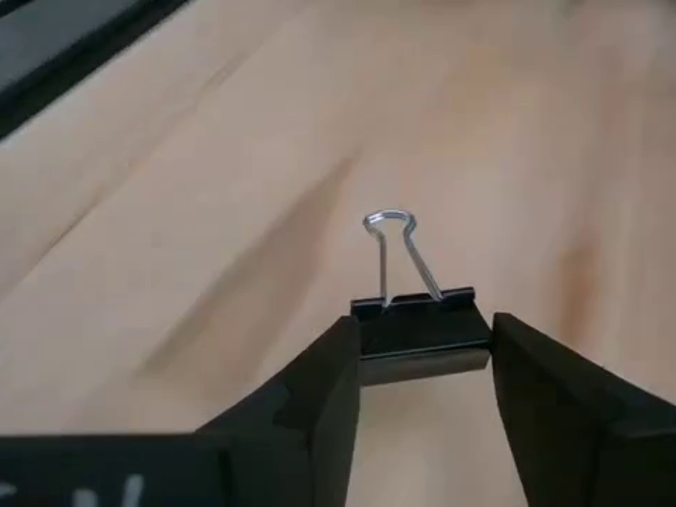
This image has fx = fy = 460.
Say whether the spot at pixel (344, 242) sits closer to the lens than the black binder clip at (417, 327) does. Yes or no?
No
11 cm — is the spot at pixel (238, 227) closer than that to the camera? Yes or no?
No
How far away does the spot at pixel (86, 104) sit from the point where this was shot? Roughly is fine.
19 cm
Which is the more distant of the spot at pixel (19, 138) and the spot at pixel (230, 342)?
The spot at pixel (19, 138)
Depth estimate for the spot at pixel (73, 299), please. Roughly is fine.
14 cm
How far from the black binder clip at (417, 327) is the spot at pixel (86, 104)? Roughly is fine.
16 cm
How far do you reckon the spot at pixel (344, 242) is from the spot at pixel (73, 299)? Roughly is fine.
8 cm
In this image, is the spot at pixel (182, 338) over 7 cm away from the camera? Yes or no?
Yes
